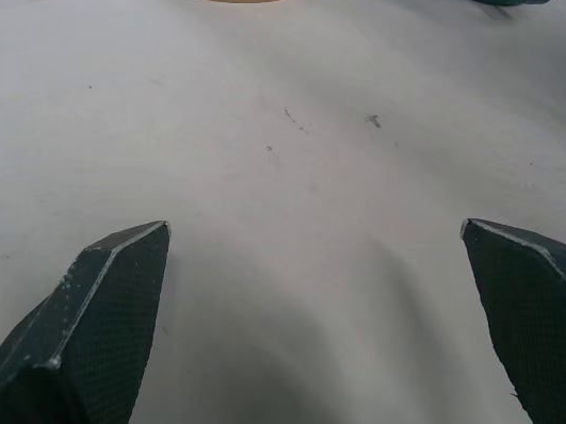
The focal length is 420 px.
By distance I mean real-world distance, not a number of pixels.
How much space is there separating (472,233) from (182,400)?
0.08 meters

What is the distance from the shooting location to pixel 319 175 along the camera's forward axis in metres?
0.16

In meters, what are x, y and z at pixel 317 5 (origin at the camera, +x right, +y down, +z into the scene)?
(0.021, -0.126, 0.255)

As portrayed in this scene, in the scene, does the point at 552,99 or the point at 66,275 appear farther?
the point at 552,99

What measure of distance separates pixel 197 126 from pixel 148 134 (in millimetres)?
19

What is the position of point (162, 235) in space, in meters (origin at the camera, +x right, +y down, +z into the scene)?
(-0.028, 0.006, 0.097)

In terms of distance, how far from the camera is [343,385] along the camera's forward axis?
0.351 feet

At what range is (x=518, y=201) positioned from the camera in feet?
0.53

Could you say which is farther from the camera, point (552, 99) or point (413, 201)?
point (552, 99)

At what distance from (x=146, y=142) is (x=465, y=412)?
0.13m

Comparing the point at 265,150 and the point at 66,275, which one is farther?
the point at 265,150

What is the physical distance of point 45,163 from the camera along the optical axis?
0.14 meters

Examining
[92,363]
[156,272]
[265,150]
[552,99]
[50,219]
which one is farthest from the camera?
[552,99]

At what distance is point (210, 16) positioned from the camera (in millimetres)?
228

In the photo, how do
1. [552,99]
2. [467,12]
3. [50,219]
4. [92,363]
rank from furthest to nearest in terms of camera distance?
[467,12] > [552,99] > [50,219] > [92,363]

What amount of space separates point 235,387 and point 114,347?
4.1 centimetres

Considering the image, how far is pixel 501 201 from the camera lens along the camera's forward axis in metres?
0.16

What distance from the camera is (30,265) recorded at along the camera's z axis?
0.12 m

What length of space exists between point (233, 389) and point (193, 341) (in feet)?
0.05

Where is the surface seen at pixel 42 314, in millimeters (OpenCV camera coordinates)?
(-36, 15, 62)

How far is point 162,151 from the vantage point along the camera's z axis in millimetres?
153

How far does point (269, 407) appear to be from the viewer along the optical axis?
100 mm

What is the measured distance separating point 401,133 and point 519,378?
0.12 metres
